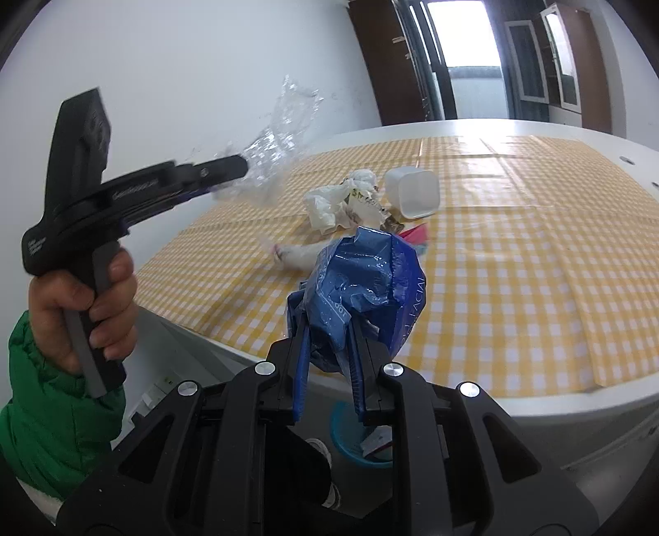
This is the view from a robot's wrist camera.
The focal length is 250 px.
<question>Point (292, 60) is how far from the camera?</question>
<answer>1052 mm</answer>
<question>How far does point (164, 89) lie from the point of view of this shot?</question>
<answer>550 mm</answer>
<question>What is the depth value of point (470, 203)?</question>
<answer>336 mm</answer>
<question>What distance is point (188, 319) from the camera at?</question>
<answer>304 mm</answer>
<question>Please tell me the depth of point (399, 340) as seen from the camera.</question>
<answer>120 mm</answer>
